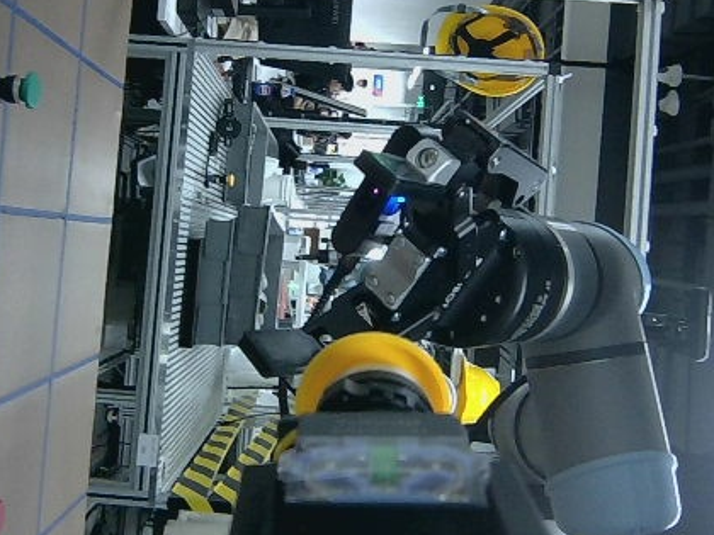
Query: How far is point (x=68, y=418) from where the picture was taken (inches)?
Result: Looks like 49.5 in.
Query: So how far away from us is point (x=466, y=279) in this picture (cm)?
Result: I'd say 35.5 cm.
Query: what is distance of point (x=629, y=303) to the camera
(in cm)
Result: 48.8 cm from the camera.
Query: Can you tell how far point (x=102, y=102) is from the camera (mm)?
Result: Roughly 1276 mm.
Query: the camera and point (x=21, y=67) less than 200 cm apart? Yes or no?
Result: Yes
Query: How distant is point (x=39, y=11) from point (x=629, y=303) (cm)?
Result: Just about 83.6 cm.
